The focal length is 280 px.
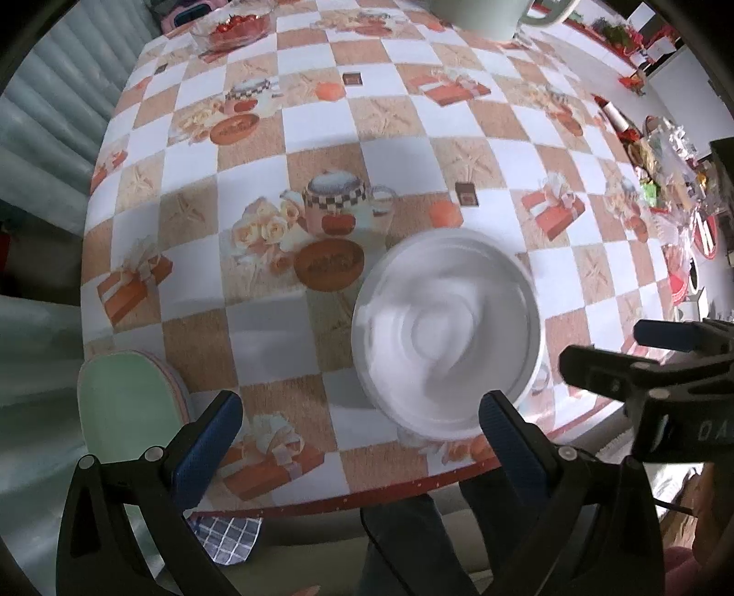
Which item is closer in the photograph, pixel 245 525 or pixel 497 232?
pixel 497 232

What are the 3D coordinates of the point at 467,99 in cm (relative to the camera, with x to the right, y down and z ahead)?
(11.5, -23.6, 23.0)

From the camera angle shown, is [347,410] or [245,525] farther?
[245,525]

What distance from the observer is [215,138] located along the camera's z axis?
0.687 feet

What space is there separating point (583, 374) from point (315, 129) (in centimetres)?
26.6

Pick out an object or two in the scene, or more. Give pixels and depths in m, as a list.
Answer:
- worktop (320,137): 0.216 m

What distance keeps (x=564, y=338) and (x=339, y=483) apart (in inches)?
9.41

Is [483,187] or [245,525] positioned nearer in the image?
[483,187]

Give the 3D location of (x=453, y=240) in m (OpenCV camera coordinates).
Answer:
(0.056, -0.046, 0.168)

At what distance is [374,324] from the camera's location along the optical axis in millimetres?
160

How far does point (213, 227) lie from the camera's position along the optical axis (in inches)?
8.07

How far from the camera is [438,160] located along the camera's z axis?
22.1 centimetres

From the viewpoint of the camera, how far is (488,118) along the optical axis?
0.754ft

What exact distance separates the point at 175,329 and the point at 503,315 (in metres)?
0.257

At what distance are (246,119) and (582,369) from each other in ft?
1.049

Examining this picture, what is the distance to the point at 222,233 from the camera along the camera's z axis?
20.5cm

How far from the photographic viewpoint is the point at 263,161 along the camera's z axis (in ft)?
0.692

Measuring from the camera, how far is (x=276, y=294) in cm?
20.6
